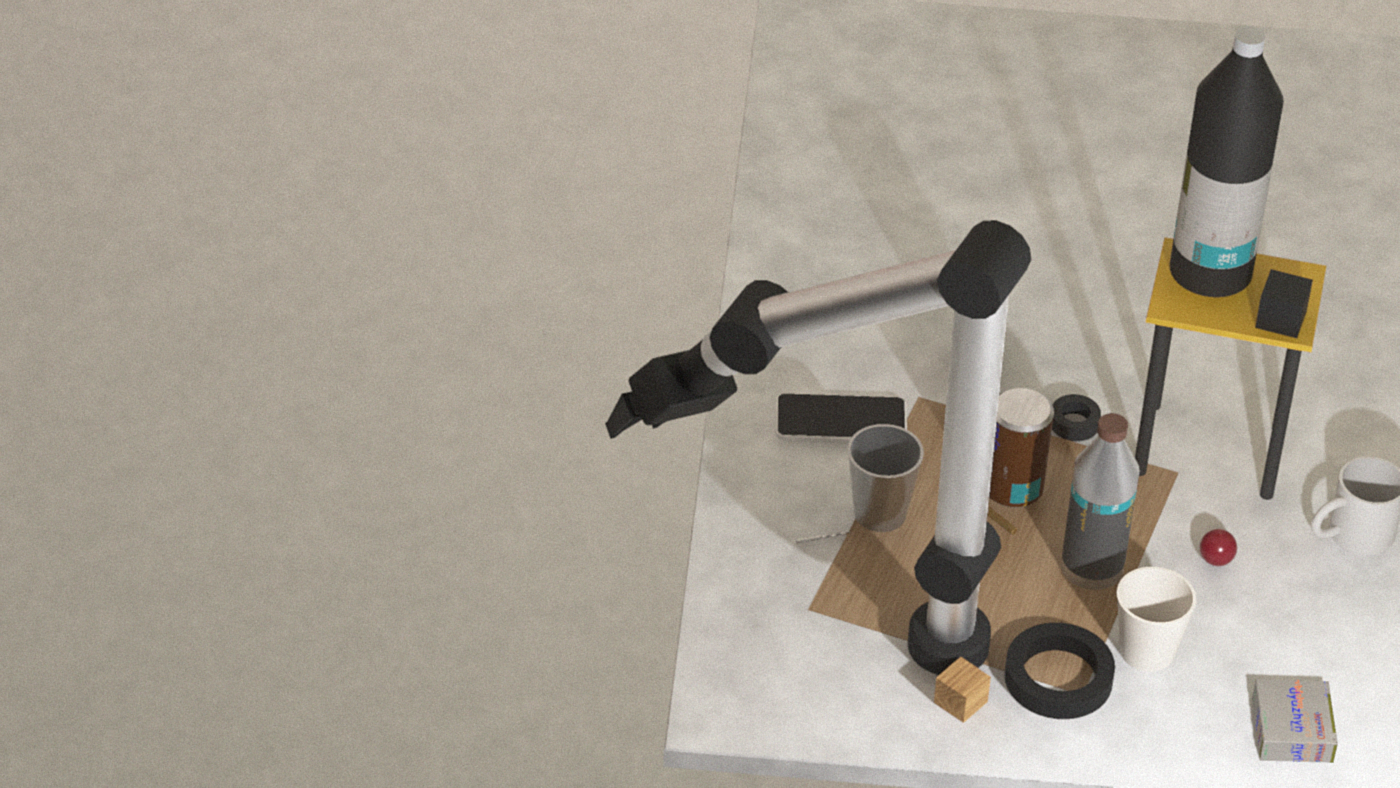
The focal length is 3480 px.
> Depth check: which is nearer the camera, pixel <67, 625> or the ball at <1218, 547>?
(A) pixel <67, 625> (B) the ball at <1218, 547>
B
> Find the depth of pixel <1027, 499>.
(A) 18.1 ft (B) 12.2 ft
B
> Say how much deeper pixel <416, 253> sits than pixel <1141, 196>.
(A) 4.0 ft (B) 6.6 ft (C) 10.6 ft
A
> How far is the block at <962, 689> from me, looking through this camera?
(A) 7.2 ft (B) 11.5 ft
B
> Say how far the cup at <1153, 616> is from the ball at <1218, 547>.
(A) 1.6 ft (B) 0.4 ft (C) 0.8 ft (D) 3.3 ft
B
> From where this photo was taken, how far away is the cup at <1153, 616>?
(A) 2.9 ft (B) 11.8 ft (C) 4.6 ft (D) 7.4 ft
B
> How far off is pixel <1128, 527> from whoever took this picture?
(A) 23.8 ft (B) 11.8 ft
B
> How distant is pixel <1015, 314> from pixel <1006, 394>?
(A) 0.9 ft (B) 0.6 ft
A
